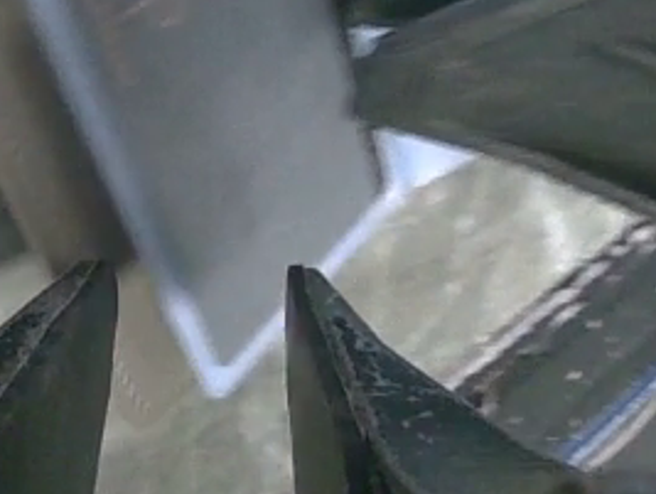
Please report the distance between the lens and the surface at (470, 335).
0.247 m
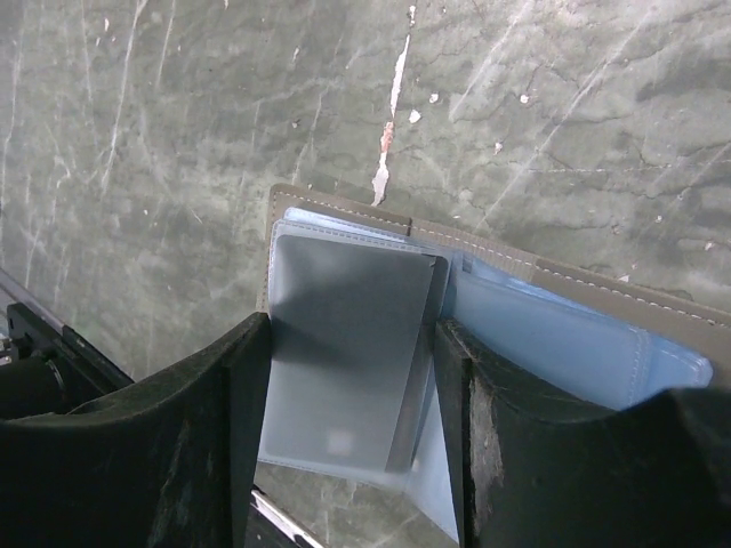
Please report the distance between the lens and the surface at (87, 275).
0.307 m
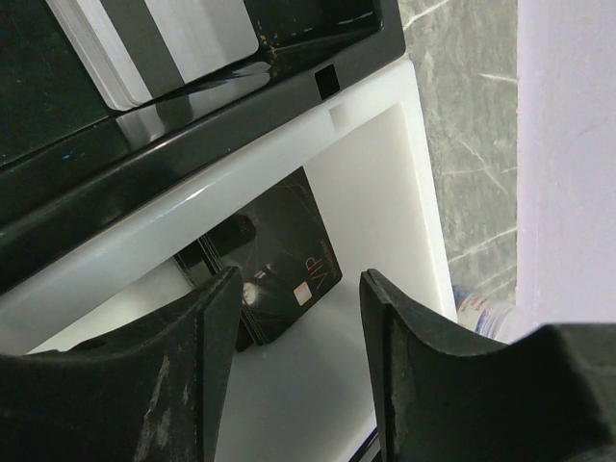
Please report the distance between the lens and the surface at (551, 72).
0.331 m
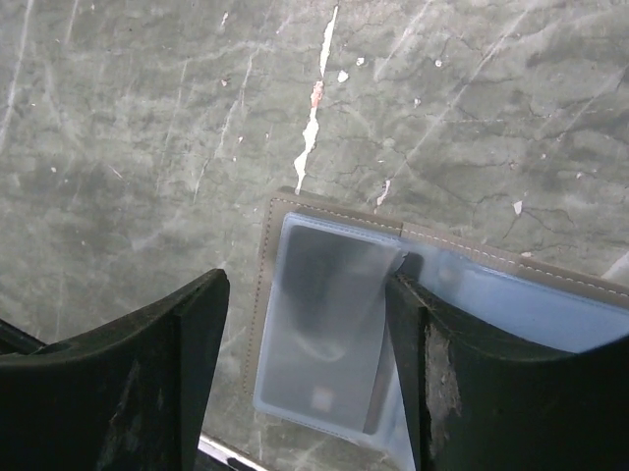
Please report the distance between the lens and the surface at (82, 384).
0.059 m
